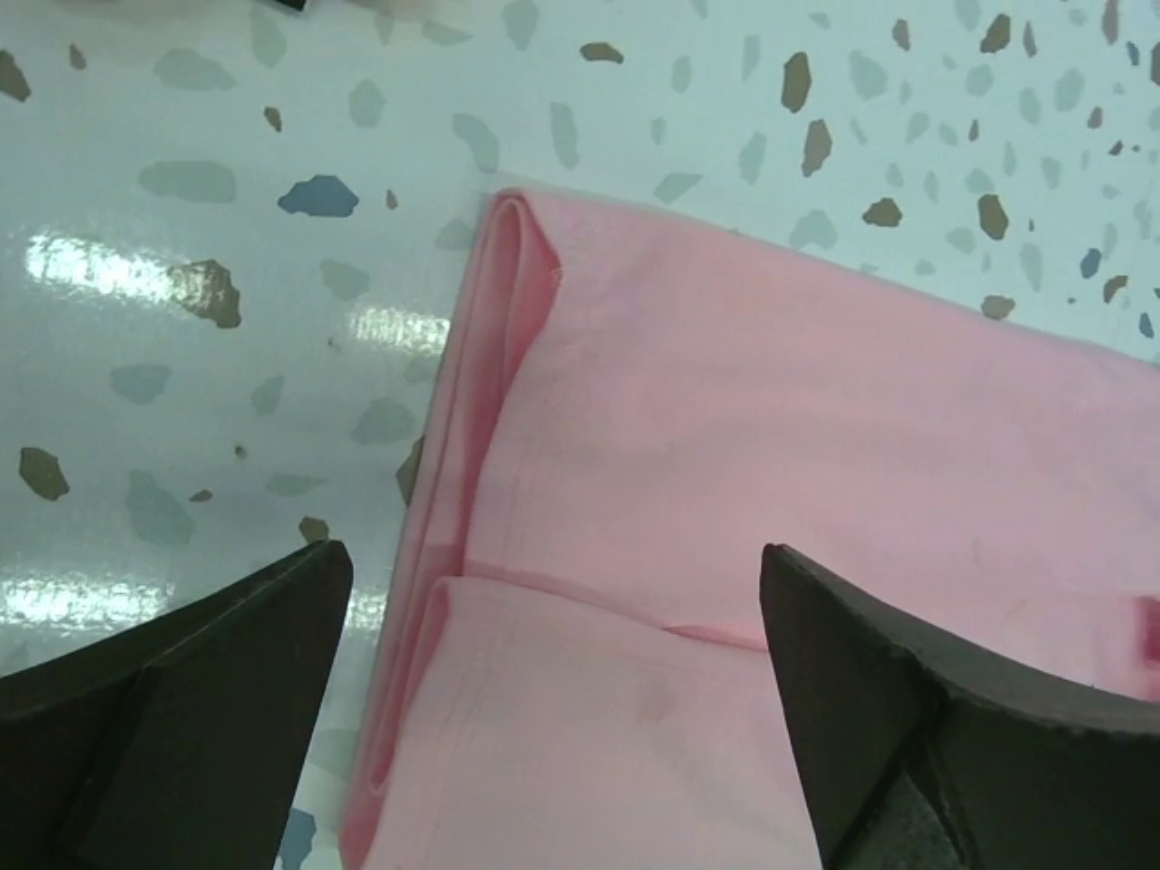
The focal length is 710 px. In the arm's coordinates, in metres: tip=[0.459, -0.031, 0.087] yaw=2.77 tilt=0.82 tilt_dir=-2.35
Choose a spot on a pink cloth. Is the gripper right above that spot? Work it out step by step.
Pink cloth: pixel (671, 394)
Where the gripper would land: (466, 497)
Error right in the picture ≈ 0.072 m
Error up in the picture ≈ 0.031 m
Picture right, in the arm's axes = (cos(yaw), sin(yaw)) = (cos(2.77), sin(2.77)) = (-0.932, 0.363)
Picture up, in the arm's axes = (-sin(yaw), cos(yaw)) = (-0.363, -0.932)
Move = error right * picture right + error up * picture up = 0.072 * (-0.932, 0.363) + 0.031 * (-0.363, -0.932) = (-0.078, -0.003) m
Target = tip + move = (0.459, -0.031) + (-0.078, -0.003) = (0.381, -0.034) m
Length of the move = sqrt((-0.078)^2 + (-0.003)^2) = 0.078 m
Lined up (within 0.02 m)? 0.078 >= 0.02, so no
